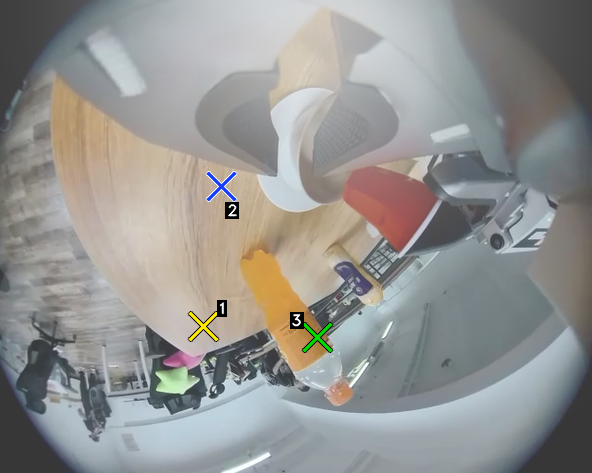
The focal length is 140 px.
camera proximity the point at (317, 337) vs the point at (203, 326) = The point at (317, 337).
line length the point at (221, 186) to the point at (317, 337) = 19.6 centimetres.
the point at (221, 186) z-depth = 12.9 centimetres.
